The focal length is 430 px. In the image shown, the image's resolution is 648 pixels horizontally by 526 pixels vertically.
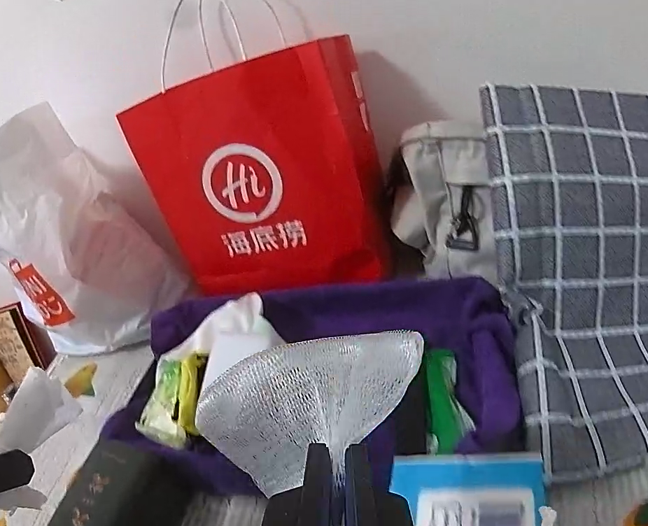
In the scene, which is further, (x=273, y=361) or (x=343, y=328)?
(x=343, y=328)

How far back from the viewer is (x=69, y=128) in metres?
0.547

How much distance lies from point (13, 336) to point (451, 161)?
0.924 metres

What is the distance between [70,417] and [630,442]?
0.360 m

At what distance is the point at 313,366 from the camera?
0.145 m

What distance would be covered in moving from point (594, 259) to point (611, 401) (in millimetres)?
116

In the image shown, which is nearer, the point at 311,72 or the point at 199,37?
the point at 311,72

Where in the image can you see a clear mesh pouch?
[311,392]

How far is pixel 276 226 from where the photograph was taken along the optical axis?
0.443 meters

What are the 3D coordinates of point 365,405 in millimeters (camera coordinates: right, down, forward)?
(14, 46, 136)

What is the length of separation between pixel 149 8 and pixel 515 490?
61.0 cm

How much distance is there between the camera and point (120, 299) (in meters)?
0.468

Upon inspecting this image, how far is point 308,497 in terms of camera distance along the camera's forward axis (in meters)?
0.085

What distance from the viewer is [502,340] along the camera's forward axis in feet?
1.046

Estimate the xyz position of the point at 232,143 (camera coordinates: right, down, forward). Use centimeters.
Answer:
(-8.7, -11.8, 40.2)

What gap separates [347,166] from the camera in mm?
398

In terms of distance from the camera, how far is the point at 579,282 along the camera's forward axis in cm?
30.9

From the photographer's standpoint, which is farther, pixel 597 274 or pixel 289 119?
pixel 289 119
